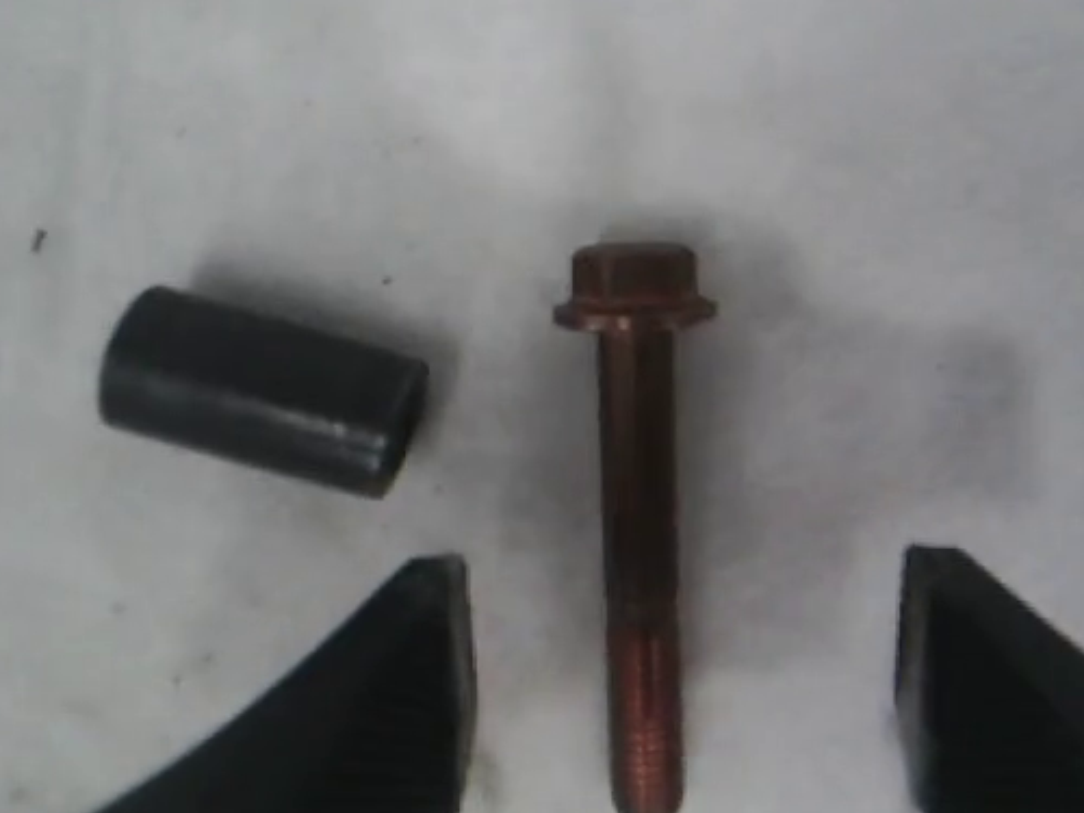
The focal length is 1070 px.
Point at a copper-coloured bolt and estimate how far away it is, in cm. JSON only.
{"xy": [634, 530], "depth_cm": 13.2}
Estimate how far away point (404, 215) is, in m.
0.136
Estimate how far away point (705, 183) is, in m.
0.139
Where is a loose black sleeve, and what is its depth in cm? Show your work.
Position in the image: (263, 391)
Edges: (108, 346), (412, 433)
Apparent span = sqrt((412 - 108)^2 + (433 - 346)^2) = 316 px
Physical span: about 3.6 cm
Depth = focal length * physical span / apparent span = 1070 * 3.6 / 316 = 12.2 cm
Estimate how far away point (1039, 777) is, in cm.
8.0
